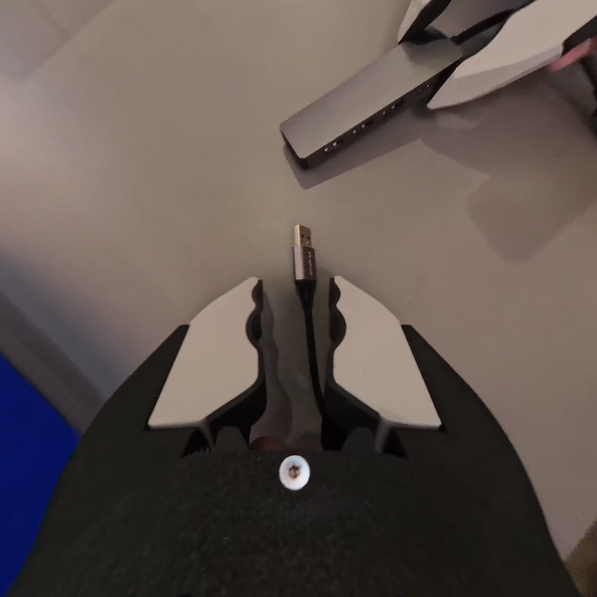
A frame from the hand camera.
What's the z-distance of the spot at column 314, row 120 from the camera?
5.8 in
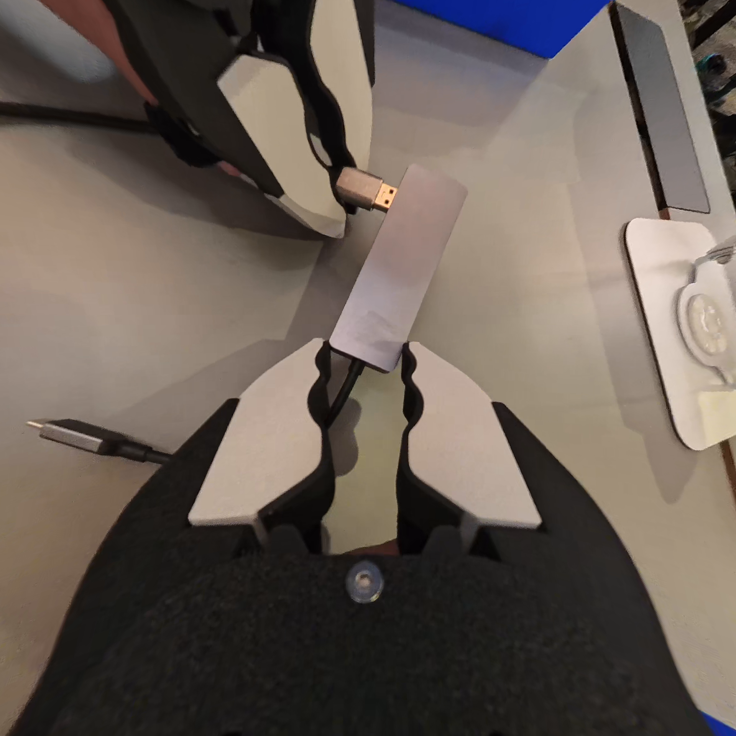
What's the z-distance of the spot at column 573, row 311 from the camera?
10.0 in
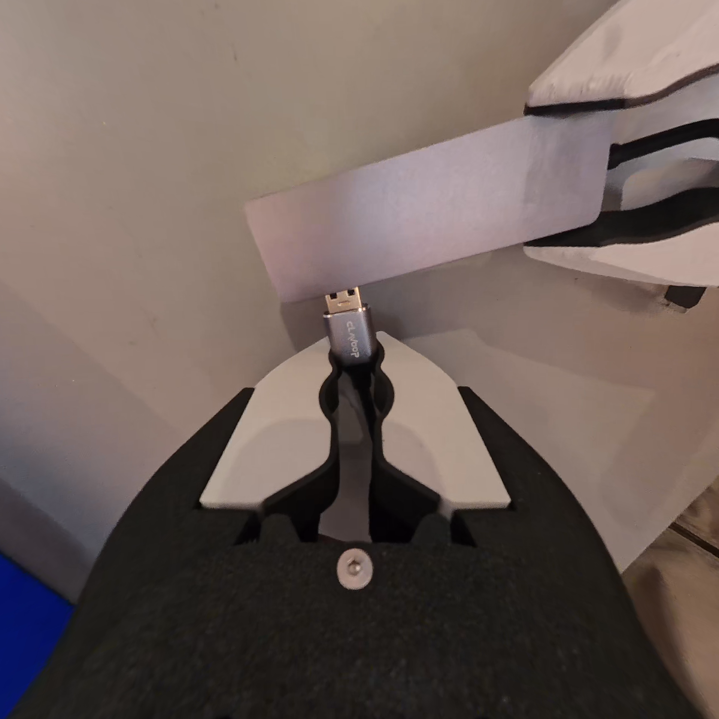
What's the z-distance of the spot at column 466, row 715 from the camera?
1.4 in
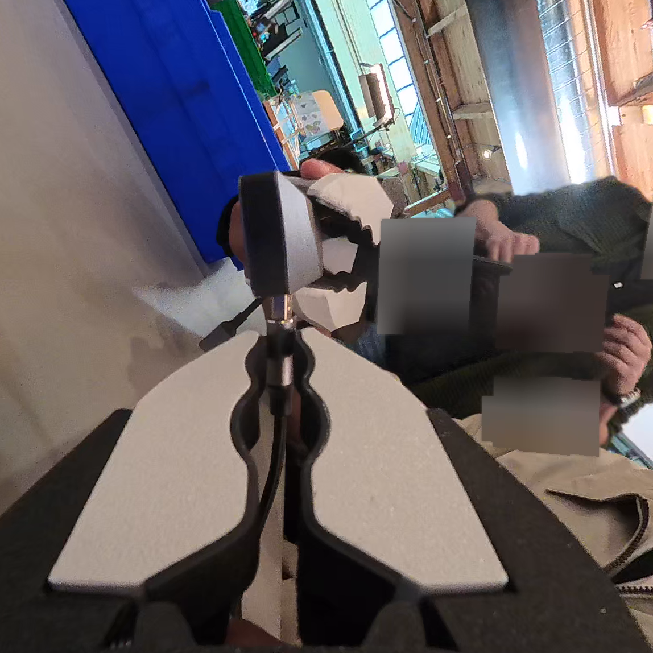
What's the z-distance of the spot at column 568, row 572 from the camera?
2.6 in
